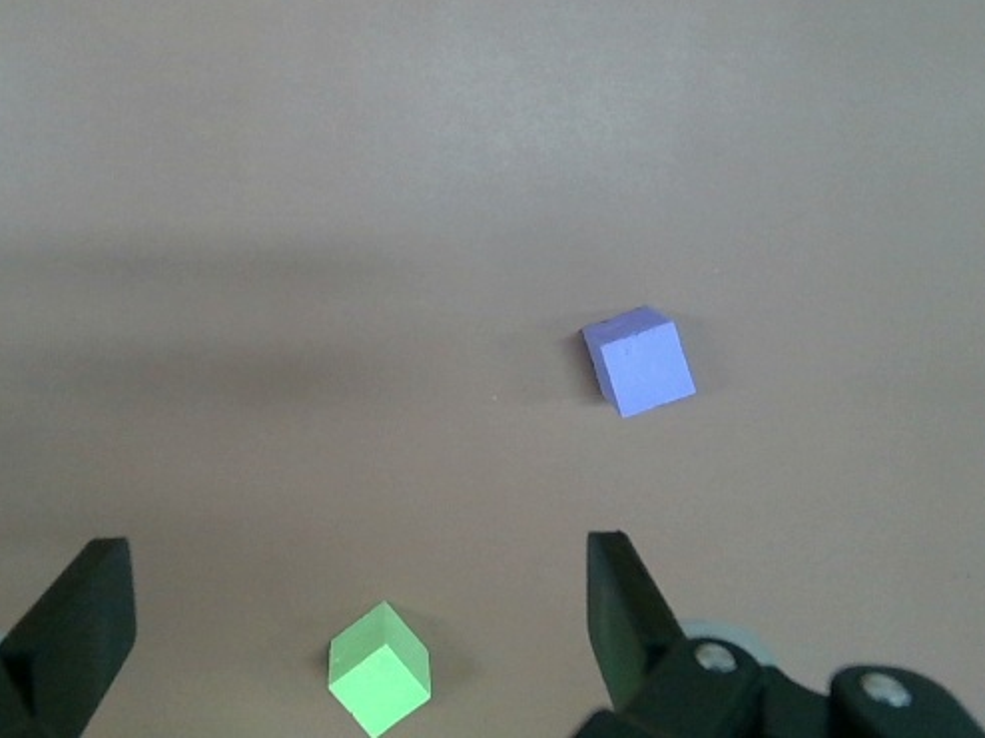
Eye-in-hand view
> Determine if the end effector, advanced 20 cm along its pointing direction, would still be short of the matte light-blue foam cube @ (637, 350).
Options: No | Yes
Yes
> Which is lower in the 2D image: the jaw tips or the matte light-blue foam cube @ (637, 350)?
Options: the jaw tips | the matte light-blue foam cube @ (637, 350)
the jaw tips
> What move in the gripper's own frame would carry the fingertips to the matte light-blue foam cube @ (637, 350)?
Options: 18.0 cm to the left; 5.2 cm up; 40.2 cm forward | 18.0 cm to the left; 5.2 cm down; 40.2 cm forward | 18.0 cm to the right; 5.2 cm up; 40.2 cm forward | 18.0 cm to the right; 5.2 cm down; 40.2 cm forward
18.0 cm to the right; 5.2 cm down; 40.2 cm forward
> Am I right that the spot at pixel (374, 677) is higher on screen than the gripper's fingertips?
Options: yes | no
no
